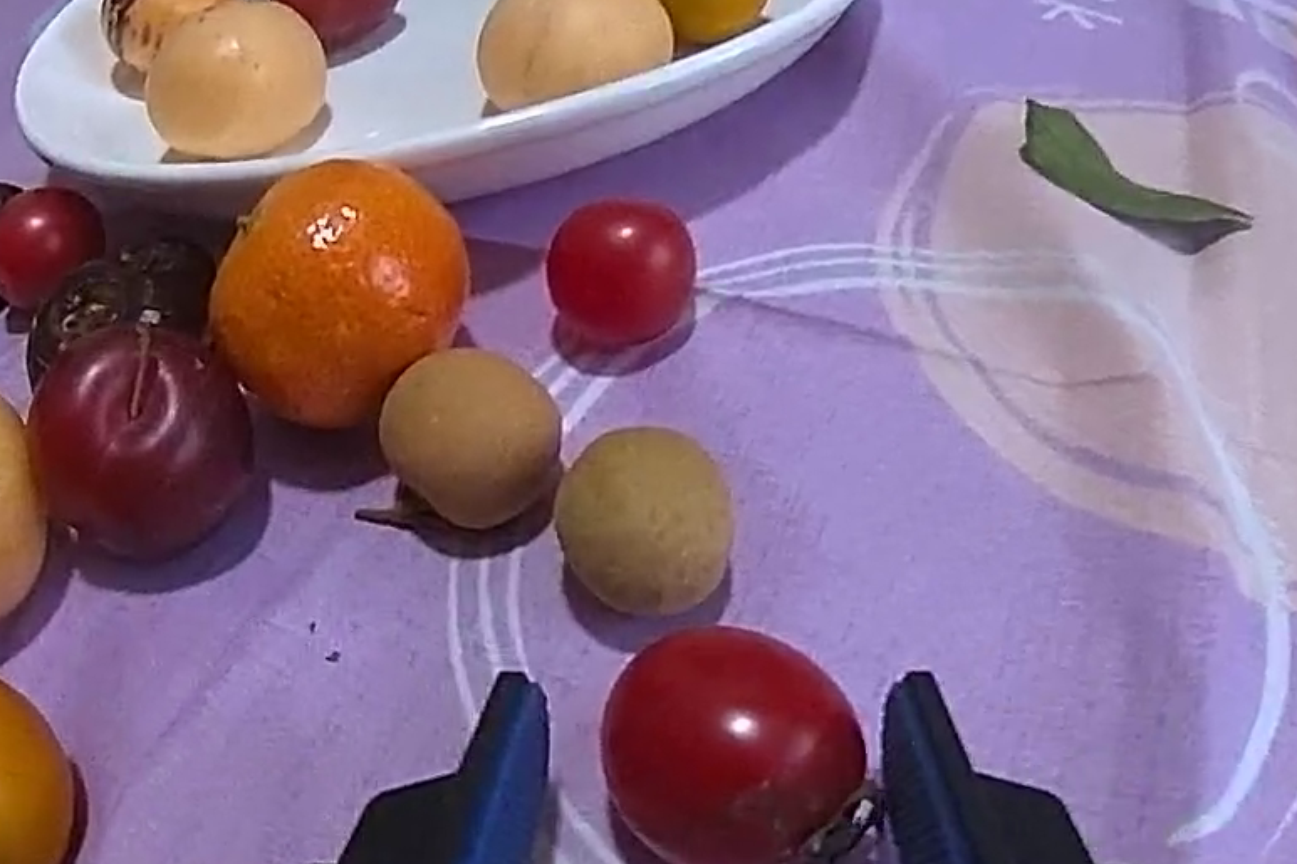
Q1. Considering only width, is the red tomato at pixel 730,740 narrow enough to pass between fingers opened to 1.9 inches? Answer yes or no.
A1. Yes

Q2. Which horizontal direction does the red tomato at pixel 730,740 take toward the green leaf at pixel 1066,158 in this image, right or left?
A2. Right

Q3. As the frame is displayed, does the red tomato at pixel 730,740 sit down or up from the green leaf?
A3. Down

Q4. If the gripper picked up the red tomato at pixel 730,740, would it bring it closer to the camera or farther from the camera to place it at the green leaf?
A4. Farther

